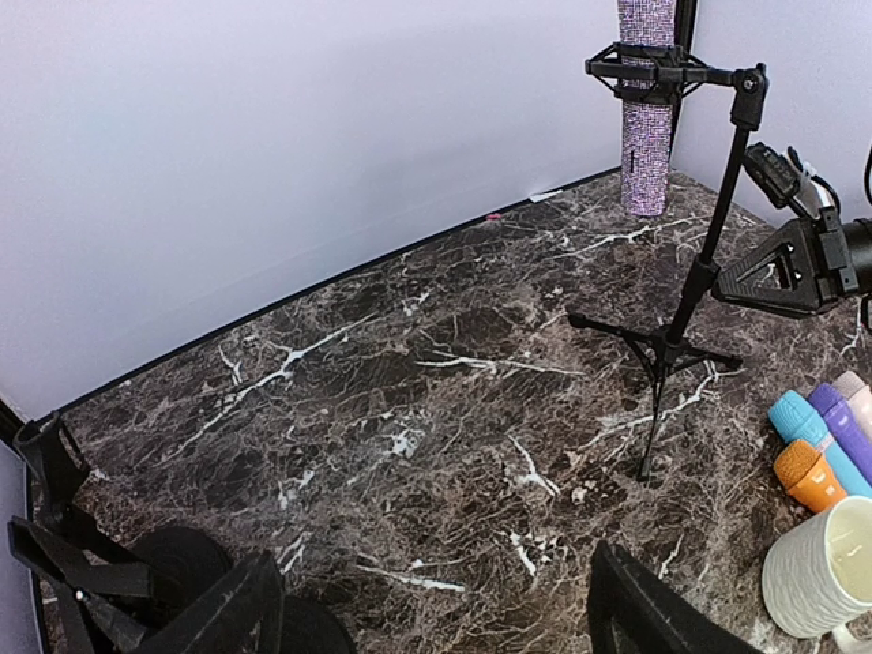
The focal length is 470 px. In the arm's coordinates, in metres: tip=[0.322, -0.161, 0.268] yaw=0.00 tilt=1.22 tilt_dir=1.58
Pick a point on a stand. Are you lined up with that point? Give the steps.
Stand: pixel (676, 74)
Spot straight below the gripper: below the image
Offset right in the image: about 0.170 m
Offset up in the image: about 0.268 m
Image right, in the arm's axes = (cos(yaw), sin(yaw)) = (cos(0.00), sin(0.00)) = (1.000, 0.000)
Image up, in the arm's axes = (-sin(yaw), cos(yaw)) = (0.000, 1.000)
Move = offset right * image right + offset up * image up = 0.170 * (1.000, 0.000) + 0.268 * (0.000, 1.000) = (0.170, 0.268) m
Goal = tip + move = (0.322, -0.161) + (0.170, 0.268) = (0.492, 0.107) m
Distance to move = sqrt(0.170^2 + 0.268^2) = 0.317 m
Lined up (within 0.02 m)? 0.317 >= 0.02, so no
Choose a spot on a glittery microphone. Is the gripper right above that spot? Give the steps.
Glittery microphone: pixel (646, 19)
Spot straight below the gripper: below the image
Offset right in the image: about 0.154 m
Offset up in the image: about 0.290 m
Image right, in the arm's axes = (cos(yaw), sin(yaw)) = (cos(0.00), sin(0.00)) = (1.000, 0.000)
Image up, in the arm's axes = (-sin(yaw), cos(yaw)) = (0.000, 1.000)
Move = offset right * image right + offset up * image up = 0.154 * (1.000, 0.000) + 0.290 * (0.000, 1.000) = (0.154, 0.290) m
Goal = tip + move = (0.322, -0.161) + (0.154, 0.290) = (0.476, 0.129) m
Distance to move = sqrt(0.154^2 + 0.290^2) = 0.328 m
Lined up (within 0.02 m)? 0.328 >= 0.02, so no
